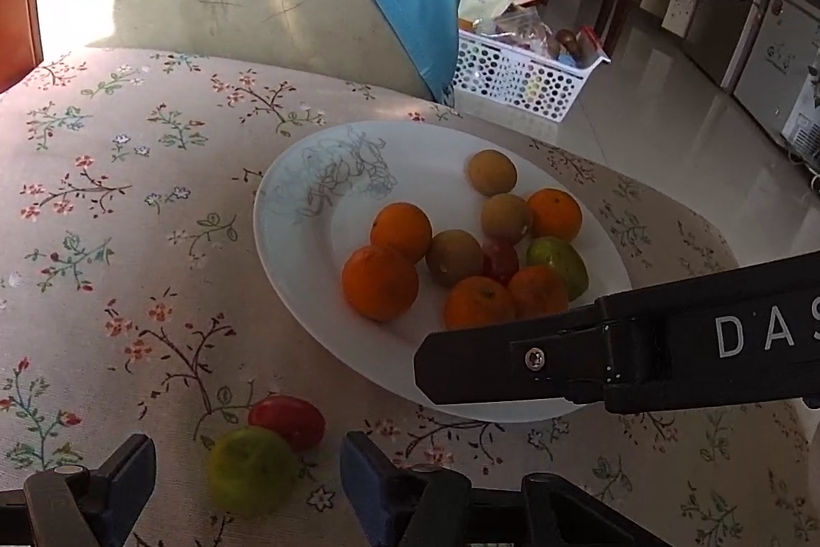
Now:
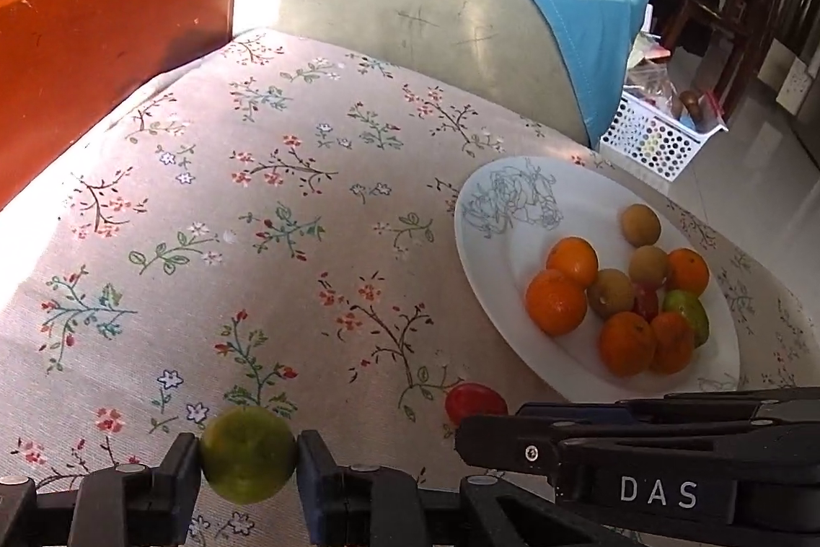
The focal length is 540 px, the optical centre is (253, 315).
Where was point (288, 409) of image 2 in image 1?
[72, 460]
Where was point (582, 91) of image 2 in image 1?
[410, 41]
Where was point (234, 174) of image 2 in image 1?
[23, 210]
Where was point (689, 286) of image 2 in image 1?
[556, 230]
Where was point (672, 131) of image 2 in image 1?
[552, 72]
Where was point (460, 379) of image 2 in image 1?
[271, 393]
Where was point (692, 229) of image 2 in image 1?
[564, 165]
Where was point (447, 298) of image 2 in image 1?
[253, 301]
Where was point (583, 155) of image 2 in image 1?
[423, 110]
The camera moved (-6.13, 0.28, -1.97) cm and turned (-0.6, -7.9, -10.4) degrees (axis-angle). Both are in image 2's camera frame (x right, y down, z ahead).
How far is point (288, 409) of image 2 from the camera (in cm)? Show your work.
In image 1: (72, 460)
Lens distortion: too large to triangulate
Estimated depth ≈ 21.0 cm
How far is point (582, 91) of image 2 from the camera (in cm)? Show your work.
In image 1: (410, 41)
Lens distortion: too large to triangulate
Estimated depth ≈ 31.9 cm
